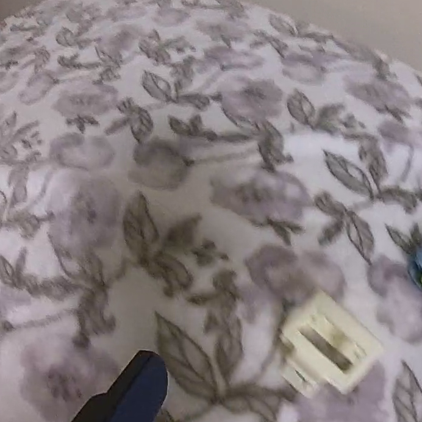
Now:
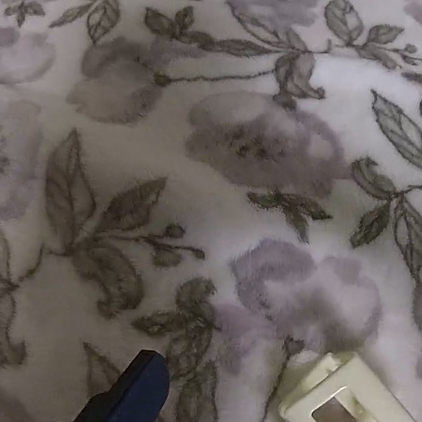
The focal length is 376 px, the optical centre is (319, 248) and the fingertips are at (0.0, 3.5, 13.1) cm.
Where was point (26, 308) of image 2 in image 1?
[115, 297]
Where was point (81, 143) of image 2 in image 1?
[146, 202]
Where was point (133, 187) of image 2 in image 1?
[181, 223]
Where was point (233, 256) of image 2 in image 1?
[245, 256]
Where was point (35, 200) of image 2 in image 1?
[118, 236]
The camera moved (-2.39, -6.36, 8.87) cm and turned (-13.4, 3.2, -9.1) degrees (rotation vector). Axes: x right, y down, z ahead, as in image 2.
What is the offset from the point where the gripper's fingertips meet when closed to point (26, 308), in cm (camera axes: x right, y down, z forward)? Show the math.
Match in image 1: (115, 297)
Lens distortion: too large to triangulate
Depth by eye: about 11.5 cm
Right of the camera: about -11.8 cm
Down from the camera: about 2.4 cm
Offset = (right, down, depth) - fingertips = (-11.8, 2.4, 11.5) - (0.0, 3.5, 13.1) = (-11.8, -1.1, -1.6) cm
Is that point where the fingertips would close? no
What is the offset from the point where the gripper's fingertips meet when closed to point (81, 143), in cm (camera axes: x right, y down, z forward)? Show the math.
Match in image 1: (146, 202)
Lens distortion: too large to triangulate
Depth by eye: about 12.8 cm
Right of the camera: about -9.9 cm
Down from the camera: about -4.4 cm
Offset = (right, down, depth) - fingertips = (-9.9, -4.4, 12.8) - (0.0, 3.5, 13.1) = (-9.9, -7.9, -0.3) cm
Is that point where the fingertips would close? no
